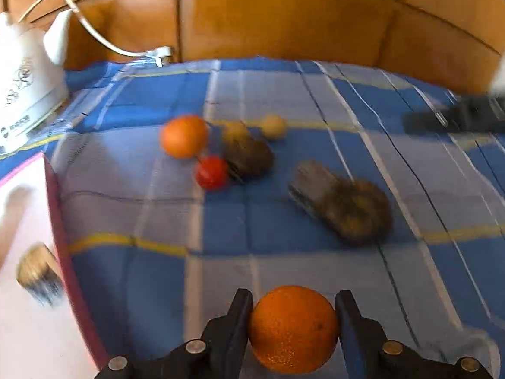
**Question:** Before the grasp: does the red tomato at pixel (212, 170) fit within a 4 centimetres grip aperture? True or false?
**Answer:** true

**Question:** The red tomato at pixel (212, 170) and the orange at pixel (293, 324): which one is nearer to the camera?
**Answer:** orange

